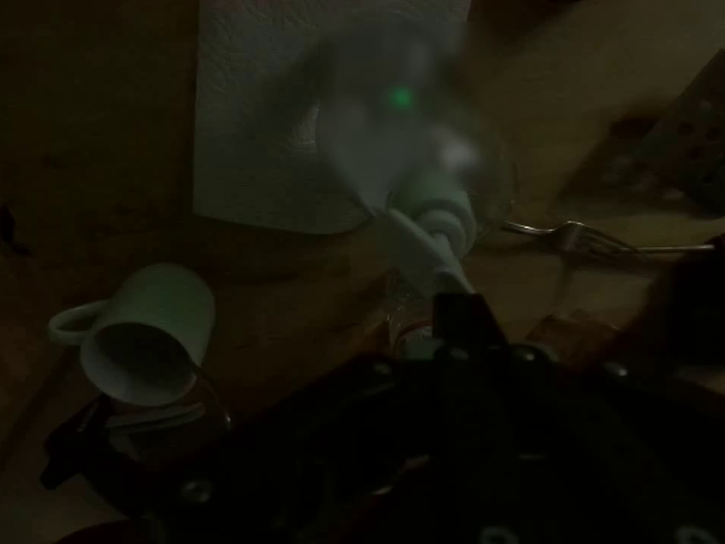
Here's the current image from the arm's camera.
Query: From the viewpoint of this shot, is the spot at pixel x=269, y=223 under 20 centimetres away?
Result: Nope
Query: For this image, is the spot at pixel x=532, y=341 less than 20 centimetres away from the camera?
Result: Nope
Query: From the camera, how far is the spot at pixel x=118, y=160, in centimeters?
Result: 41.3 centimetres from the camera.
